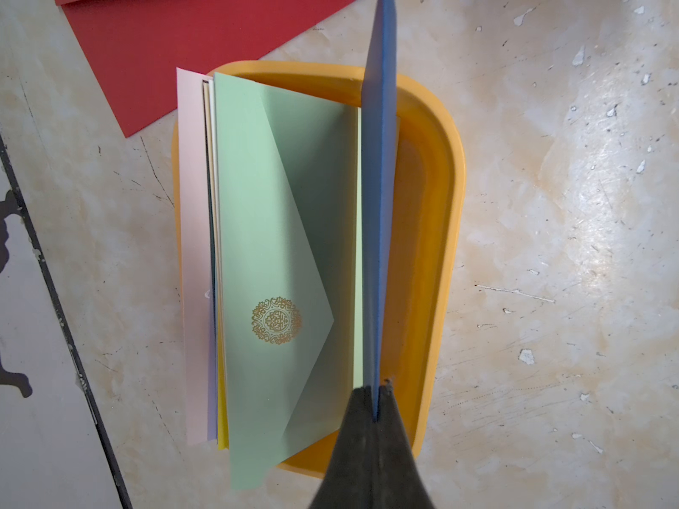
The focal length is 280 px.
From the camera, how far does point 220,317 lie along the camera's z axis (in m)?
0.165

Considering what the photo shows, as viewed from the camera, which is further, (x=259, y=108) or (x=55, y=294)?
(x=55, y=294)

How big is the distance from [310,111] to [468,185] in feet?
0.397

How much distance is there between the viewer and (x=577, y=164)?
0.574ft

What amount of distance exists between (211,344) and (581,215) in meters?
0.259

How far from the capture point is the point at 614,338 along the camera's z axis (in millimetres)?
197

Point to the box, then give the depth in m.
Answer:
[446,175], 0.147 m

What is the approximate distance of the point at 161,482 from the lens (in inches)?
13.97

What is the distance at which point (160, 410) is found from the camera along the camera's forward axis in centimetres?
32.5

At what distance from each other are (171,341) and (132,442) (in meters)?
0.143

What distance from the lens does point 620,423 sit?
0.211 m

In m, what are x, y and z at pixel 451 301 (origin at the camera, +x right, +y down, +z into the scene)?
(0.090, 0.035, 0.220)

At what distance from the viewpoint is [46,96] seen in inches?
10.30

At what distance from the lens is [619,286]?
0.187 meters

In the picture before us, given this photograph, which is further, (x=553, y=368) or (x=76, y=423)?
(x=76, y=423)

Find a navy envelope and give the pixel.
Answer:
[380, 175]

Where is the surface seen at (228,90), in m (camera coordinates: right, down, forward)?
(-0.050, -0.070, 0.133)

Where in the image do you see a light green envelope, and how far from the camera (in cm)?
[265,220], 15.2 cm

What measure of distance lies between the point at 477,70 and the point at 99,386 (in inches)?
17.90
